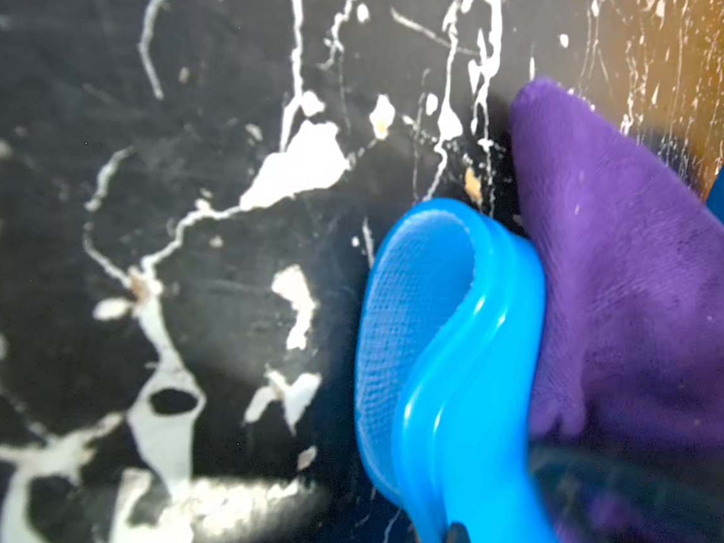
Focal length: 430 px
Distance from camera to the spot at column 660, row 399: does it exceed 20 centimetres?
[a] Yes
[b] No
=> b
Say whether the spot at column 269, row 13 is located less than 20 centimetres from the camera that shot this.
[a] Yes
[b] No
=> a
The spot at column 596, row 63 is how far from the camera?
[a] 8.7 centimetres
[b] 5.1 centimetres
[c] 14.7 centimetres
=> c
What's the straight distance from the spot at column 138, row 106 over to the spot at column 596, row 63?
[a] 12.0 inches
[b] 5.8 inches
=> b
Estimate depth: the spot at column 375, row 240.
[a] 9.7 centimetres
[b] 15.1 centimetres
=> a
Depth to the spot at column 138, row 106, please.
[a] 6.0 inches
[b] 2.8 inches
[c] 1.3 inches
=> b
